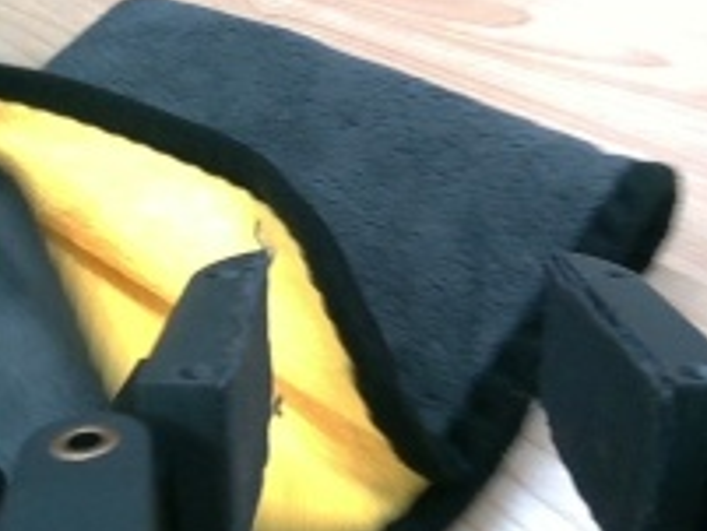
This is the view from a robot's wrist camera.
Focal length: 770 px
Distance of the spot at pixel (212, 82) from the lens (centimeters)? Judging by eye, the spot at pixel (212, 82) is 23.0 cm from the camera.
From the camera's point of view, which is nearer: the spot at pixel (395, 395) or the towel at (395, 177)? When the spot at pixel (395, 395) and the towel at (395, 177) are compared by distance to the camera, the closer is the spot at pixel (395, 395).
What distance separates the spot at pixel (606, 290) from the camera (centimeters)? Measured from the camera, the spot at pixel (606, 290) is 9.1 cm away.
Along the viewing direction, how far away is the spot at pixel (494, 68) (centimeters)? In this image, the depth of the spot at pixel (494, 68) is roughly 25.2 cm.
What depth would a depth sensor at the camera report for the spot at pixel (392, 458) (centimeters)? Judging by eye, the spot at pixel (392, 458) is 14.5 cm from the camera.
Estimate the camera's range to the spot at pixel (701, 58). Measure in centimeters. The range from the camera to the spot at pixel (701, 58) is 23.9 cm.
